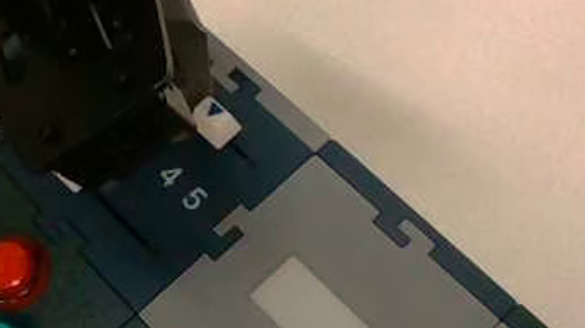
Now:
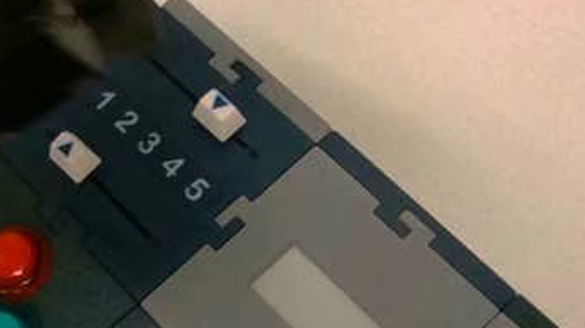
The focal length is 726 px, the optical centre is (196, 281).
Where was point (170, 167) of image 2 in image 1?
[168, 176]
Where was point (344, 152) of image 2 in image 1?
[343, 161]
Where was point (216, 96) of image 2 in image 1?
[212, 103]
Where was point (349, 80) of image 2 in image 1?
[348, 88]
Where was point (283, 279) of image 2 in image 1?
[281, 289]
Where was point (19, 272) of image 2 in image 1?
[17, 283]
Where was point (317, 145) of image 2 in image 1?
[316, 154]
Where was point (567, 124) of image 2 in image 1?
[566, 133]
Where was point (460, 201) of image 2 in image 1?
[459, 209]
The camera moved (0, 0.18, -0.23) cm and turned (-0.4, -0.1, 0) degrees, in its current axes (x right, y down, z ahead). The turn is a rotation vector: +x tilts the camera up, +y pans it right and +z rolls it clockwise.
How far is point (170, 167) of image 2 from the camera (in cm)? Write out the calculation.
Match in image 1: (168, 176)
Lens distortion: small
Corrected for the turn = (168, 176) rotated by (0.4, 0.1, 0) degrees = (169, 171)
Shift in y = 171 - 167 = 4 px, too small to triangulate
Estimated depth ~ 30.5 cm
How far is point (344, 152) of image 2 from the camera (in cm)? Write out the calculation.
Match in image 1: (343, 161)
Lens distortion: small
Corrected for the turn = (343, 161) rotated by (0.4, 0.1, 0) degrees = (344, 156)
Shift in y = 156 - 152 = 4 px, too small to triangulate
Estimated depth ~ 30.1 cm
